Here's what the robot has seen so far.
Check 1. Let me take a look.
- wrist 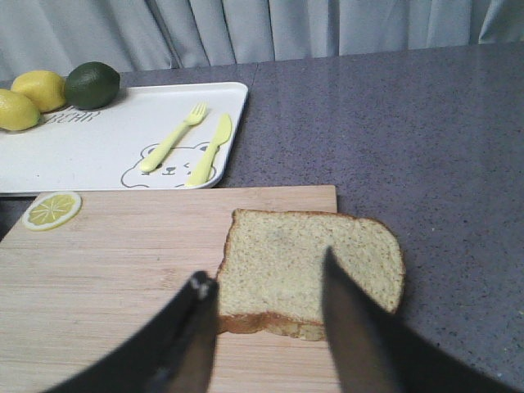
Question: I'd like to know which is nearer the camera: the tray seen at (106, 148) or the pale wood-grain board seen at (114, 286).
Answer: The pale wood-grain board is nearer the lens.

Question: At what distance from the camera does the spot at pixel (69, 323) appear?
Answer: Depth: 0.313 m.

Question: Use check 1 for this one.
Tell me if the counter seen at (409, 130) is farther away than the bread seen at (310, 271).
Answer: yes

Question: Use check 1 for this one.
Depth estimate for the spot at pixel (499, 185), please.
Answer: The camera is 0.400 m from the spot at pixel (499, 185).

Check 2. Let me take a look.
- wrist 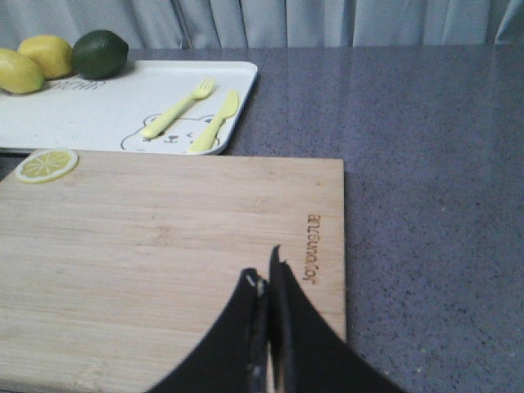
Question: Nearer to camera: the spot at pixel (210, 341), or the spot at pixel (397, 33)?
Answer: The spot at pixel (210, 341) is in front.

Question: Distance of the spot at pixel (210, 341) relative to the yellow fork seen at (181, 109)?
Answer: Somewhere around 0.458 m.

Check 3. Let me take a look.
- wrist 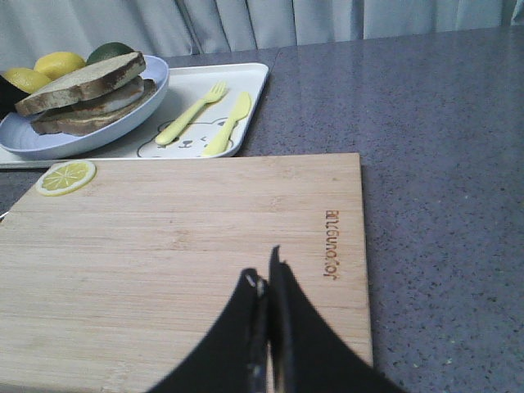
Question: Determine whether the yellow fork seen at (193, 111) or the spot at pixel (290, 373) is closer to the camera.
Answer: The nearer one is the spot at pixel (290, 373).

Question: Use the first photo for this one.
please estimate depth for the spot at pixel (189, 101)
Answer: 0.613 m or so.

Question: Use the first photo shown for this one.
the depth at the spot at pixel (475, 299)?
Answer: That's 0.306 m.

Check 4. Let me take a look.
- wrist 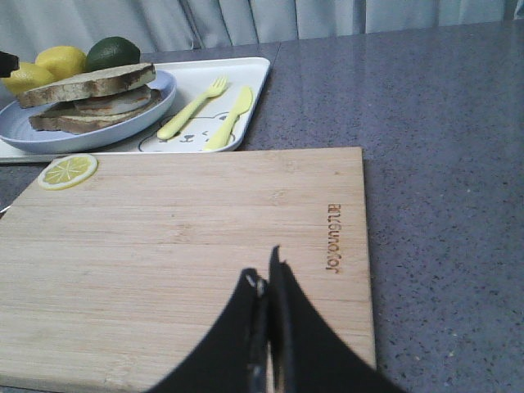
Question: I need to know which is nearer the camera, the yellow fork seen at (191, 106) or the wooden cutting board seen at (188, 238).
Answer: It looks like the wooden cutting board is nearer.

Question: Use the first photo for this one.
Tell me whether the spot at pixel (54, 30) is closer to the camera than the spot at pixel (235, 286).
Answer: no

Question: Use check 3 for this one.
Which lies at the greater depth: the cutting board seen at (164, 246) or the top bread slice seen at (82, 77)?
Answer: The top bread slice sits farther back.

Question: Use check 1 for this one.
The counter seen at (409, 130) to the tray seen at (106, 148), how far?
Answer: approx 0.386 m

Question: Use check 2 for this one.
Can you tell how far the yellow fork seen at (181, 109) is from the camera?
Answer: About 0.508 m.

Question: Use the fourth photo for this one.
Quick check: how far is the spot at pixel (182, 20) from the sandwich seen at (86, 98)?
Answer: Approximately 0.293 m.

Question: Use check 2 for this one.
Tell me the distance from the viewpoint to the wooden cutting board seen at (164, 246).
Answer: Roughly 0.306 m.

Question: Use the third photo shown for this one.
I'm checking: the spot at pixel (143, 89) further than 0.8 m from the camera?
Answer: no

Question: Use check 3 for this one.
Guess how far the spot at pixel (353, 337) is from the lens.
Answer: Estimated at 0.231 m.

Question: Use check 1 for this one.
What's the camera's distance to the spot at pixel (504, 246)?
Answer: Its depth is about 0.342 m.

